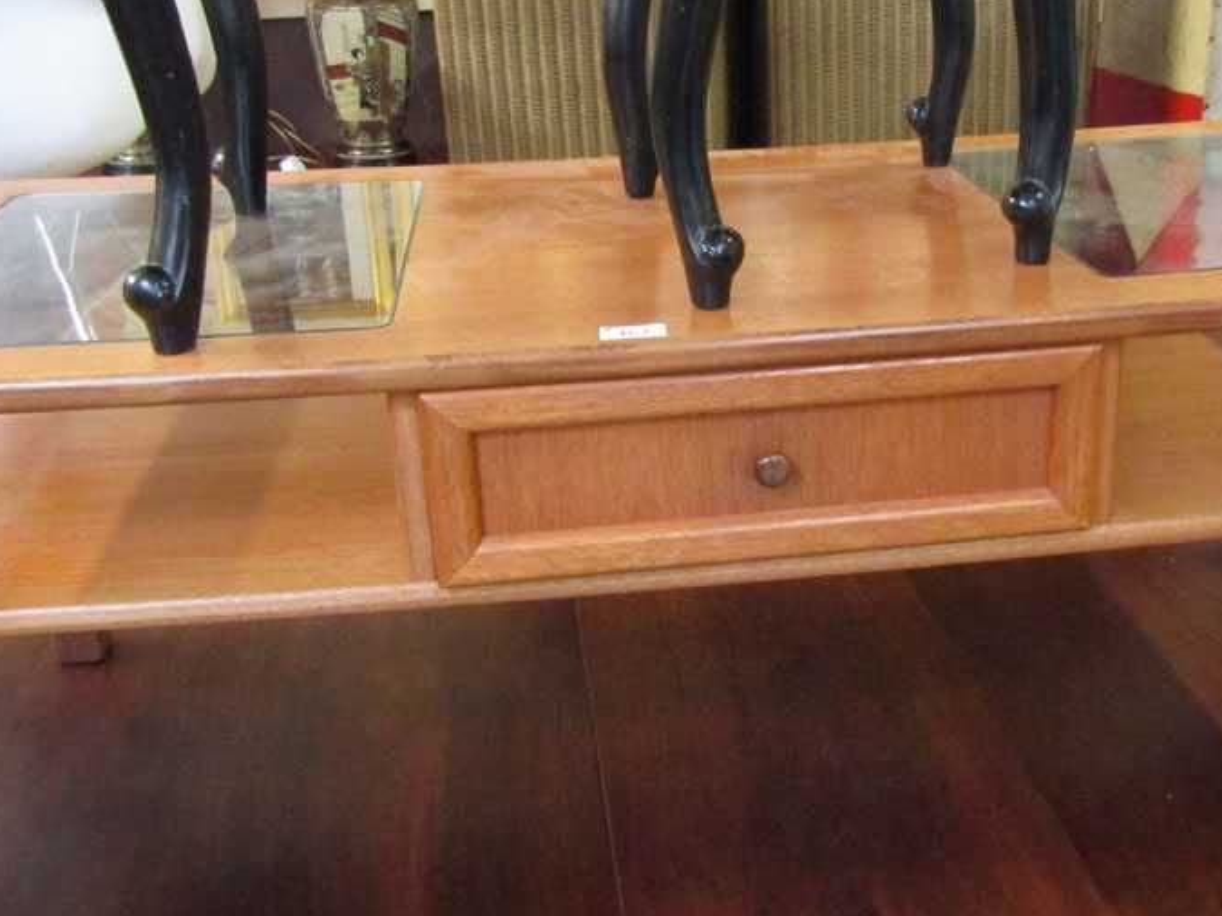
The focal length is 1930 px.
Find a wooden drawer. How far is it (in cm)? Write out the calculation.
Position in the image: (761, 466)
Edges: (420, 491), (1112, 433)
Apparent size = sqrt((1112 - 420)**2 + (491 - 433)**2) = 694 px
Real size ~ 41.6 cm
Depth = focal length * real size / apparent size = 1930 * 41.6 / 694 = 115.7 cm
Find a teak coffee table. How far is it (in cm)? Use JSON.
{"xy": [663, 411], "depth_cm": 113.3}
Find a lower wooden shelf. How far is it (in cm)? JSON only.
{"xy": [355, 543], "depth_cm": 119.3}
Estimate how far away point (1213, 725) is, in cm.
150.2
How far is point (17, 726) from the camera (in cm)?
156.3
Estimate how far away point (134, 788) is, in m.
1.47
